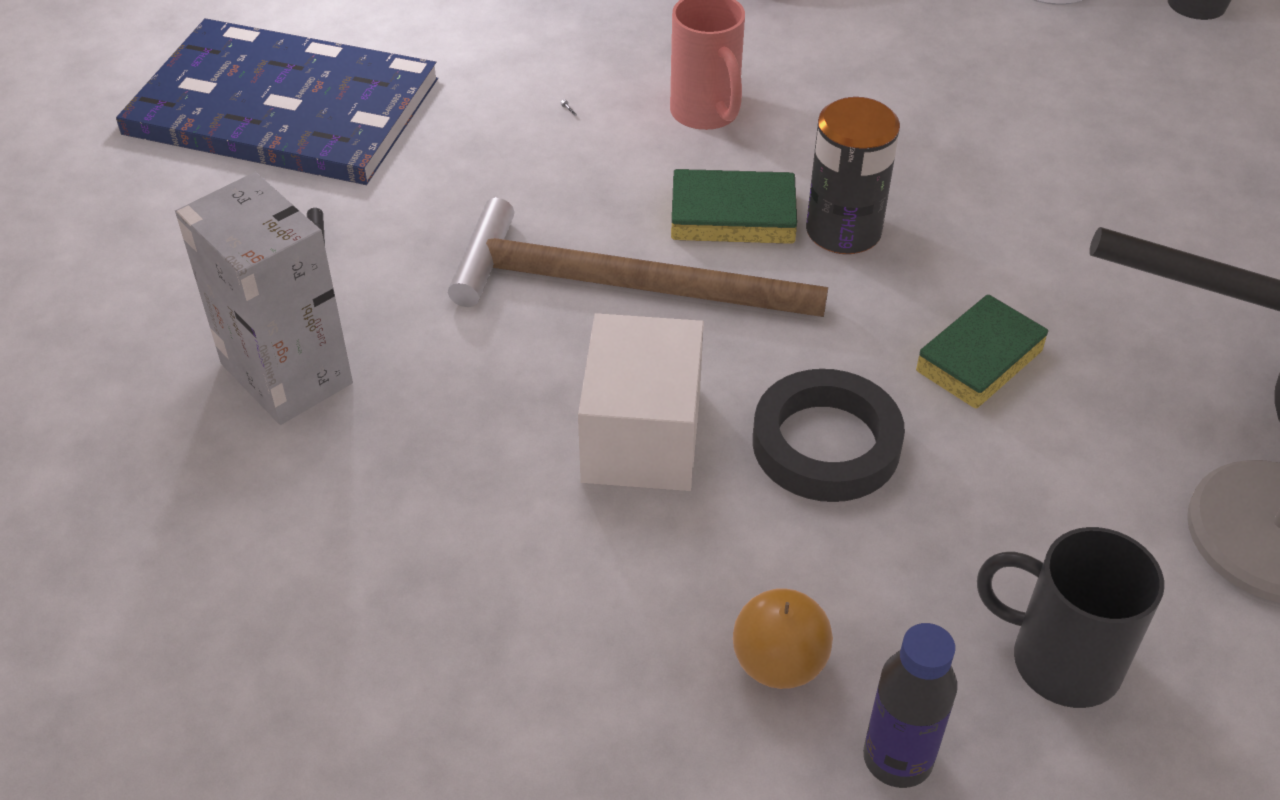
Edge to edge, the roll of tape spans 0.110 meters.
Edge to edge, the bottle spans 0.044 meters.
Measured from the camera, the farther of the hammer and the bottle is the hammer.
Measured from the camera, the roll of tape is 1.061 meters away.
